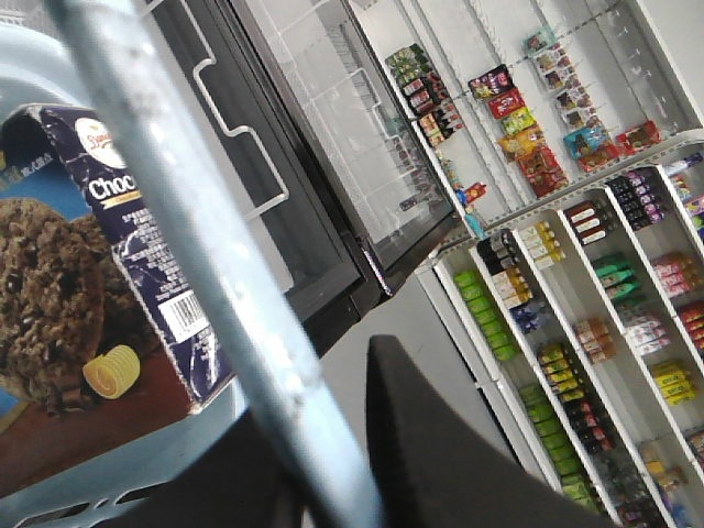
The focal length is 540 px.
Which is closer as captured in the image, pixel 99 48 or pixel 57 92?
pixel 99 48

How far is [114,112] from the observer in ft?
0.228

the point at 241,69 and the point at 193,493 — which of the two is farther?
the point at 241,69

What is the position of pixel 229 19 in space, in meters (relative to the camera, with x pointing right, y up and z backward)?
(-0.161, 0.330, -0.818)

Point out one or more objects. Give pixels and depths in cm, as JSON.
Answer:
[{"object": "cookies", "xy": [105, 274], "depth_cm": 21.6}, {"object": "basket", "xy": [121, 474], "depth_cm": 27.9}]

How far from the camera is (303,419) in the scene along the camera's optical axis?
0.252ft

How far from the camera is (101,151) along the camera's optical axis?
22.1cm

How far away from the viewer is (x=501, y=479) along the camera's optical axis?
6.6cm

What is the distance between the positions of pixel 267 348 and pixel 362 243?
762 millimetres

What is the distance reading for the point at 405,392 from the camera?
0.089 m

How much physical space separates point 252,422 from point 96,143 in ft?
0.574

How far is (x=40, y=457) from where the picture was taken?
0.810 feet

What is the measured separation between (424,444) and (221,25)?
2.664ft

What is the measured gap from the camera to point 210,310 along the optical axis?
0.075m

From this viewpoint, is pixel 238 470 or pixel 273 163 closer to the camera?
pixel 238 470

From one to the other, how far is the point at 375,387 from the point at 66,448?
200 mm

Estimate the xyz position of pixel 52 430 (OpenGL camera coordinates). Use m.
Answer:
(-0.125, -0.084, -0.241)

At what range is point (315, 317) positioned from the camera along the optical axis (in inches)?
24.69
